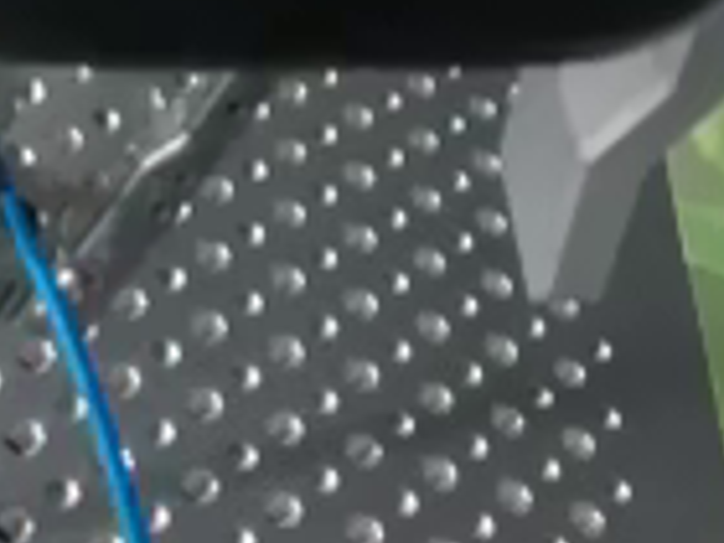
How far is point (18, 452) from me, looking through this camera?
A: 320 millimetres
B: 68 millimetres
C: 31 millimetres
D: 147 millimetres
A
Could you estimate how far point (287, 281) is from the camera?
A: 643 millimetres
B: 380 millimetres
B
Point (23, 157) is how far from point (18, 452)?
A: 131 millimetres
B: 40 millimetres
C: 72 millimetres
C
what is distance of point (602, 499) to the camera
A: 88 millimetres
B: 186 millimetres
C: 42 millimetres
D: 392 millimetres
D
